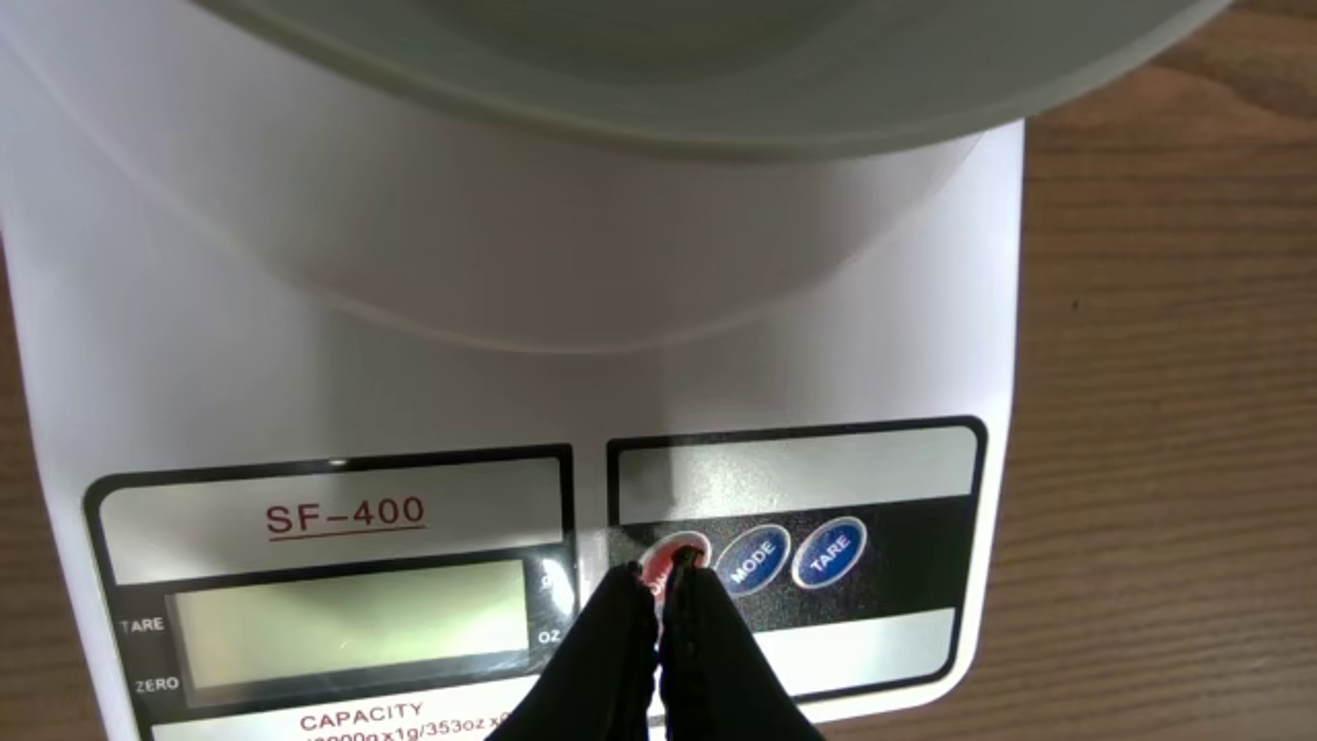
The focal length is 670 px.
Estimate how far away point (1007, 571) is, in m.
0.150
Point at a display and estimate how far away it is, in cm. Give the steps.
Pixel: (322, 626)
Edge pixels: (183, 645), (525, 608)
Size in pixels = √((525 - 183)² + (645 - 608)²) = 344 px
Physical size ≈ 5.1 cm
Distance = focal length · physical size / size in pixels = 670 · 5.1 / 344 = 9.9 cm
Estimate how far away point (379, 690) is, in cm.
10.8
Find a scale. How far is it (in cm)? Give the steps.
Pixel: (400, 404)
Edge pixels: (25, 370), (1011, 370)
Size in pixels = 1011 - 25 = 986 px
Physical size ≈ 15.0 cm
Distance = focal length · physical size / size in pixels = 670 · 15.0 / 986 = 10.2 cm
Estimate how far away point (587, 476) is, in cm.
10.6
